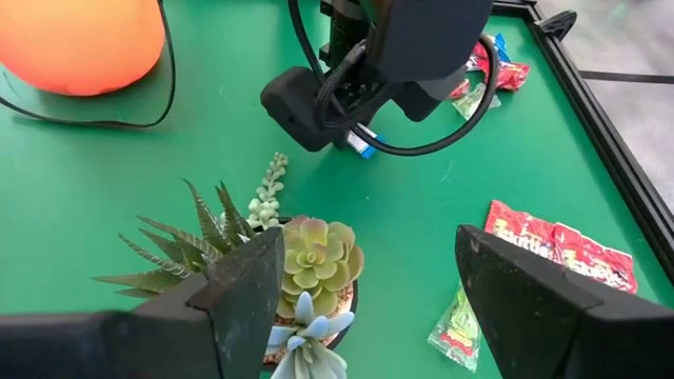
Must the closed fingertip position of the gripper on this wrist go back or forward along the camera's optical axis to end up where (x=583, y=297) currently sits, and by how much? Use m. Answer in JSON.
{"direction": "back", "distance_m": 0.047}

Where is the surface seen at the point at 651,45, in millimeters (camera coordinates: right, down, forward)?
(2014, -899, 2170)

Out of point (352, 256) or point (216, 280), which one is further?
point (352, 256)

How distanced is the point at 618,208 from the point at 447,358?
0.27 m

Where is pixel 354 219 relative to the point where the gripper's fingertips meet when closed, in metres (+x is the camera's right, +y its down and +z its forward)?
(0.007, 0.012, 0.212)

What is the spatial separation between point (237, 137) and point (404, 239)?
196 millimetres

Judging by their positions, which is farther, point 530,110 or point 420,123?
point 530,110

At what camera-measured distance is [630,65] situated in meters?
2.02

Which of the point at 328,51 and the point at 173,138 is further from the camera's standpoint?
the point at 173,138

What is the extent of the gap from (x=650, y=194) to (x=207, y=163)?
46.5cm

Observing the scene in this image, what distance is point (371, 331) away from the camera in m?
0.27

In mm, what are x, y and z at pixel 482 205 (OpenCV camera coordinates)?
(150, 19, 348)

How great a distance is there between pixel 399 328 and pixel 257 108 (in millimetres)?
263

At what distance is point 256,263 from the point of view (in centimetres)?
8.1

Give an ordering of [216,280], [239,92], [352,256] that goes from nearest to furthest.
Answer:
[216,280] < [352,256] < [239,92]

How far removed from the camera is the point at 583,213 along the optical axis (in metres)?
0.36

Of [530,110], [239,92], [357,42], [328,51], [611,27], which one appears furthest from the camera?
[611,27]

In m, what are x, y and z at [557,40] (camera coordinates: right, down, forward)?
(0.328, -0.216, 0.501)

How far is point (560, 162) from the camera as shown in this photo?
393 millimetres

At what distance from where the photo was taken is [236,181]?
326 mm

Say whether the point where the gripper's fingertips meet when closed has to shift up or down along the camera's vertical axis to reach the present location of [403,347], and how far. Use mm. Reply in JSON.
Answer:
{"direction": "down", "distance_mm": 108}

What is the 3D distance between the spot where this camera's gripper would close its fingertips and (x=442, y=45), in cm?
12.7

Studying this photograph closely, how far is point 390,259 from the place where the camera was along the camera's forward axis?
0.30 metres

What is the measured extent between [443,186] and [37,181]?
1.247ft

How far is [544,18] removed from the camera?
51.6 centimetres

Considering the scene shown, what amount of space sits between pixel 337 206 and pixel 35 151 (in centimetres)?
28.6

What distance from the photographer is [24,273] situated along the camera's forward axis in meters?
0.26
